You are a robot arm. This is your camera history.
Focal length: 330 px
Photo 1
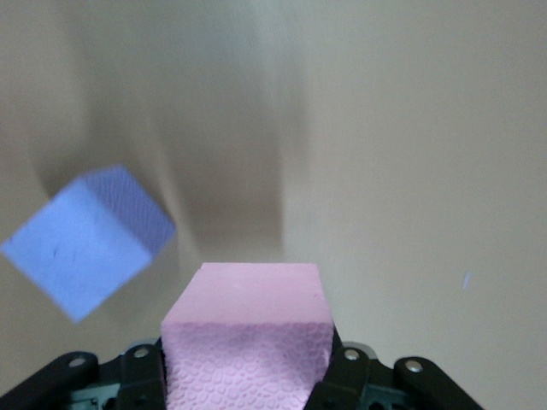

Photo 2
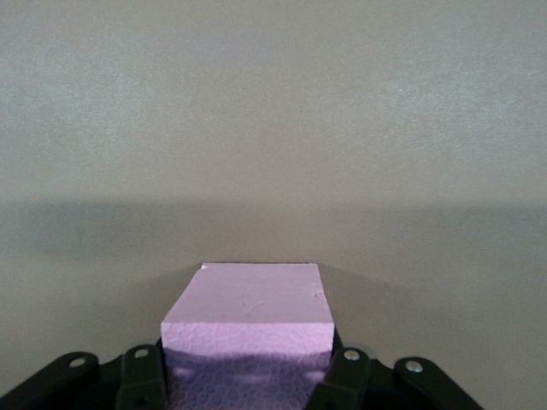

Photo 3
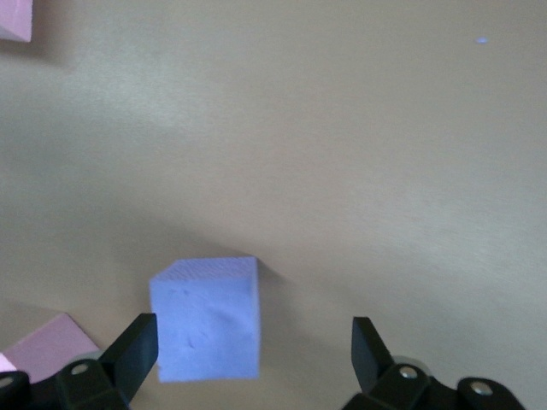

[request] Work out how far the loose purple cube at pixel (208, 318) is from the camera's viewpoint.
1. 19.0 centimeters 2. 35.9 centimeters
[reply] 1.
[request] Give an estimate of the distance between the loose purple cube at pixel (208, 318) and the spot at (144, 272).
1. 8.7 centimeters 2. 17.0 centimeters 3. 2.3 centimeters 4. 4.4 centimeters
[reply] 1.
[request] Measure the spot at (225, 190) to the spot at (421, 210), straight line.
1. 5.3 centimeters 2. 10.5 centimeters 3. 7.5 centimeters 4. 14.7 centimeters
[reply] 4.
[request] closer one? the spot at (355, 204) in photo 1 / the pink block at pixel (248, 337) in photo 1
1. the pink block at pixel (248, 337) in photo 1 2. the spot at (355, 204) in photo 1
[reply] 1.
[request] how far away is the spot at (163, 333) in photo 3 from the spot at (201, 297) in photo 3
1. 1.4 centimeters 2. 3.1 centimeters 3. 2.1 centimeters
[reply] 2.
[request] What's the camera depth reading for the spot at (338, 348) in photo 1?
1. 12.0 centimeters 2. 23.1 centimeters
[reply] 1.
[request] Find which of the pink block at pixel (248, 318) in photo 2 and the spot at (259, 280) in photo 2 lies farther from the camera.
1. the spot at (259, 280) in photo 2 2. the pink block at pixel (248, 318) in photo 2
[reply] 1.
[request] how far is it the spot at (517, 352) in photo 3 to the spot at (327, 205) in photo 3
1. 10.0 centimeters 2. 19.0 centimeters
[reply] 2.
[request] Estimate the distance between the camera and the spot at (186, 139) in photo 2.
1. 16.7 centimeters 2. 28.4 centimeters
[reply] 1.
